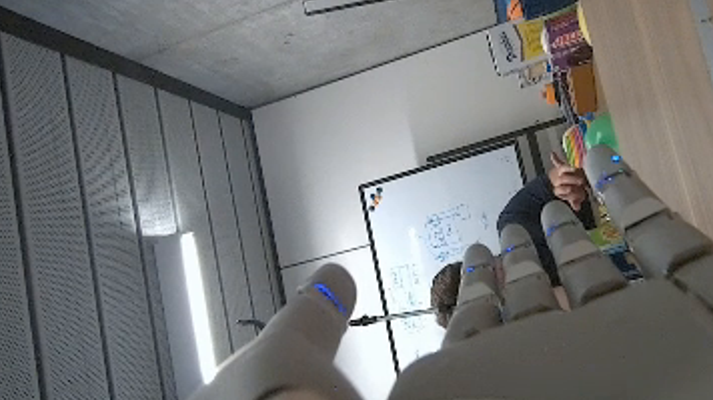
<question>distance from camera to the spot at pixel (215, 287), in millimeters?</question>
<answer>2059 mm.</answer>
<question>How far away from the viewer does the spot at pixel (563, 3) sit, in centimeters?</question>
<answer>64.5 cm.</answer>
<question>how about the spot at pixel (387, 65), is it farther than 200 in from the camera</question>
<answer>No.</answer>
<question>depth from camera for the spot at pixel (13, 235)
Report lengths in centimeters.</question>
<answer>145.2 cm.</answer>
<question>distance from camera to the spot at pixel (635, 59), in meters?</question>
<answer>0.336 m.</answer>
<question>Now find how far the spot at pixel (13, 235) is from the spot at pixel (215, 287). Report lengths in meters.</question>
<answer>0.750 m.</answer>
